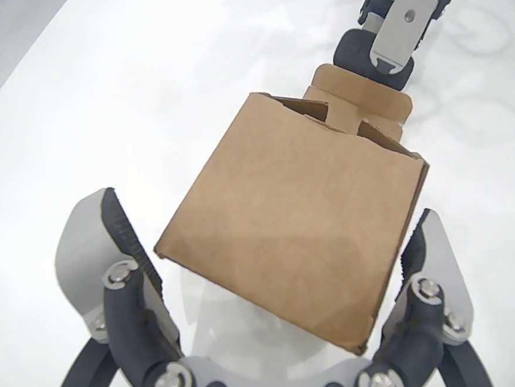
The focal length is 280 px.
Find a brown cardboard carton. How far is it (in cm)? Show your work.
Position in the image: (296, 211)
Opposite edges: (208, 160), (395, 256)
Size in the image = √((395 - 208)² + (256 - 160)²) = 210 px
Physical size ≈ 8.1 cm
Depth = focal length × physical size / size in the image = 280 × 8.1 / 210 = 10.8 cm
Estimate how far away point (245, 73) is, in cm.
23.5
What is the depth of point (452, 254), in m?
0.096
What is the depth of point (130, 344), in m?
0.065
